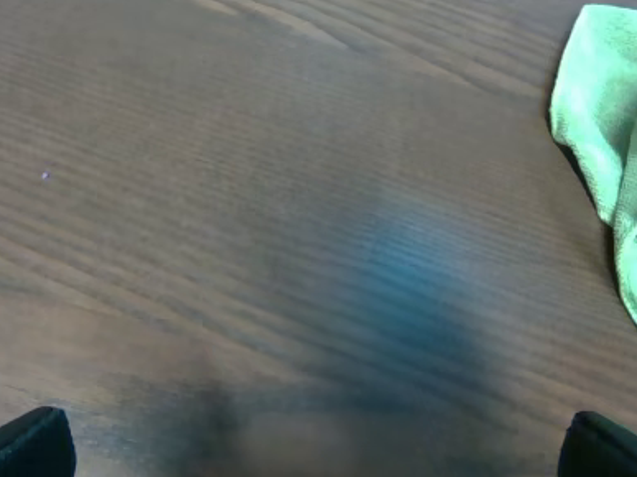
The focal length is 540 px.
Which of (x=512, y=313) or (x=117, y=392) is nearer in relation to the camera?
(x=117, y=392)

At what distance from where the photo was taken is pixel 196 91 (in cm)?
26.2

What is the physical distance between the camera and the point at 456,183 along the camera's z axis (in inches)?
10.14

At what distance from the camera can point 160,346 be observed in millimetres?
196

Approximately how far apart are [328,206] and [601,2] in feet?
0.856

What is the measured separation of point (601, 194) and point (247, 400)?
0.195m

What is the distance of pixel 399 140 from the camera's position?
0.873 feet

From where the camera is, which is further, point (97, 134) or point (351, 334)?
point (97, 134)

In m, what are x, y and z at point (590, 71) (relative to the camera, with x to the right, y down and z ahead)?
(0.156, -0.096, 0.308)

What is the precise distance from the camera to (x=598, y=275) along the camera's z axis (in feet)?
0.799

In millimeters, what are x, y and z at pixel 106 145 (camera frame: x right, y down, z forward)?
(-95, -41, 237)

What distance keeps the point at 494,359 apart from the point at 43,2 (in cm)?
28.1

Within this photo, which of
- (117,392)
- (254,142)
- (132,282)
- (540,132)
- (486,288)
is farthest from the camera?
(540,132)

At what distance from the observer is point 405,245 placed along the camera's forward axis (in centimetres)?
23.5

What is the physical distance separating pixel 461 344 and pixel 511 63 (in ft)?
0.592

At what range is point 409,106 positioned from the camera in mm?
279

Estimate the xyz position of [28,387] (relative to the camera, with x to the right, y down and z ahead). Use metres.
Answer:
(-0.100, 0.051, 0.181)

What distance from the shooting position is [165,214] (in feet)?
0.736

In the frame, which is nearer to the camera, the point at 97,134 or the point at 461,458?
the point at 461,458

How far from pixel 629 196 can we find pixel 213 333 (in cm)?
20.0

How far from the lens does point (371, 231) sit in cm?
23.6

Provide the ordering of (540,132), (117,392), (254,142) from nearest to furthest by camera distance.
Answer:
1. (117,392)
2. (254,142)
3. (540,132)

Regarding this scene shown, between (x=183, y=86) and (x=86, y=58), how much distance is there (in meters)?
0.050
